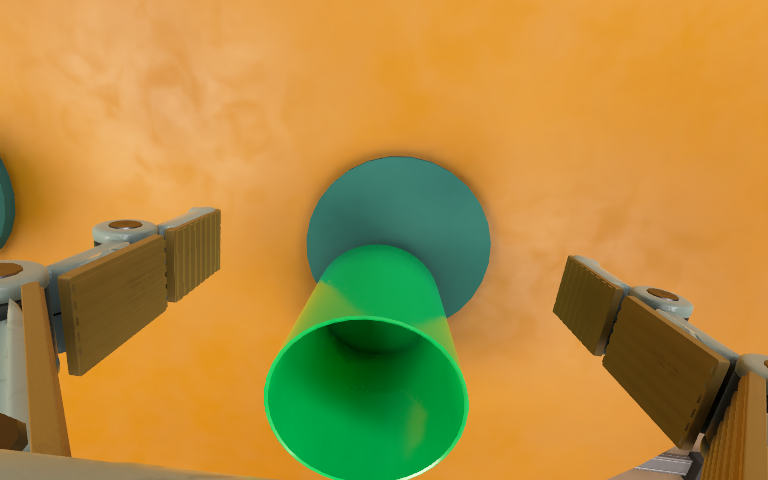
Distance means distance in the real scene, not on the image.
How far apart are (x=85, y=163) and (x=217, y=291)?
0.434 ft

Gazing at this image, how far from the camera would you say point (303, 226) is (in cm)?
29.2

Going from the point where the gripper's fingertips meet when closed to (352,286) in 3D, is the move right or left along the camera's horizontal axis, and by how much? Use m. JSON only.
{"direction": "left", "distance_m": 0.021}

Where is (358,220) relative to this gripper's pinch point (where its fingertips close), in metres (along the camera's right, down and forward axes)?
(-0.022, -0.025, 0.079)

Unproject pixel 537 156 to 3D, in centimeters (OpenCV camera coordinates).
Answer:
(10.7, -5.8, 27.0)

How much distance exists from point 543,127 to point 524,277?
0.364 ft

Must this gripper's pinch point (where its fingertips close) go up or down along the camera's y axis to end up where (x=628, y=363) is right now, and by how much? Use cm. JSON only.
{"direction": "down", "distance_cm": 3.5}

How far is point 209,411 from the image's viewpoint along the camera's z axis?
0.347 m

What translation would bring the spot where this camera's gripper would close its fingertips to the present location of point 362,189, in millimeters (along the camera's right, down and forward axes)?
(-19, -47, 73)

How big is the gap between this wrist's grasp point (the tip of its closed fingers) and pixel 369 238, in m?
0.085

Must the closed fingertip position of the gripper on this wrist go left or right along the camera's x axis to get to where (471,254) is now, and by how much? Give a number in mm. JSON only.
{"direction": "right", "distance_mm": 60}

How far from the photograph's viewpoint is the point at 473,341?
316 millimetres

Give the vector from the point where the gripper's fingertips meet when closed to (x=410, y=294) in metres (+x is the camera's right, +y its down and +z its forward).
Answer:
(0.010, 0.018, 0.009)

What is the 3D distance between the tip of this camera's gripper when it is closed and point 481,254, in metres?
0.108

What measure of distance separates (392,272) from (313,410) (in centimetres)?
9.5

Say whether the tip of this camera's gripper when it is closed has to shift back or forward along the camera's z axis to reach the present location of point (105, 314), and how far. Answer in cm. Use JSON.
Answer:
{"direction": "back", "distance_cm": 7.9}

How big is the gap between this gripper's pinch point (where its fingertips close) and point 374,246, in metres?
0.078

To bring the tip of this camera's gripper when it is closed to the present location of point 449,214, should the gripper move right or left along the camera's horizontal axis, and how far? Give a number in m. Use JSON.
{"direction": "right", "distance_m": 0.043}

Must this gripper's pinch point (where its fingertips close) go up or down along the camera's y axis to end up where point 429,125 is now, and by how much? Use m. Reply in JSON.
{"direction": "up", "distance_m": 0.090}

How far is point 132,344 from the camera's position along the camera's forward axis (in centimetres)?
32.8
